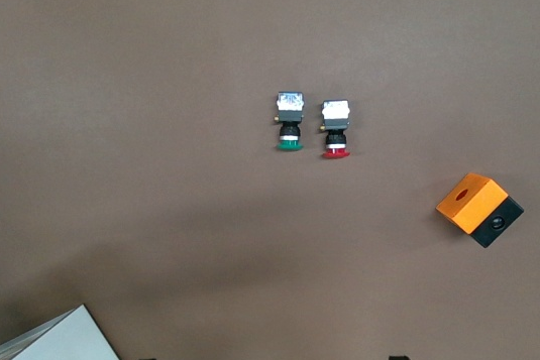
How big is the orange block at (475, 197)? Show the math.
True span ~ 7.2 cm
Endpoints: (452, 221), (493, 180)
Apparent span = sqrt((493 - 452)**2 + (221 - 180)**2) = 58 px
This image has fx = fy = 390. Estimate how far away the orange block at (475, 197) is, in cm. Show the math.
Depth = focal length * true span / apparent span = 390 * 7.2 / 58 = 48.4 cm
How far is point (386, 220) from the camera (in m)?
0.598
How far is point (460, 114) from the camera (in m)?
0.556
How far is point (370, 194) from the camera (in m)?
0.588
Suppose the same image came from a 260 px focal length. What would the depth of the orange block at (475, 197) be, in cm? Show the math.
Depth = focal length * true span / apparent span = 260 * 7.2 / 58 = 32.3 cm
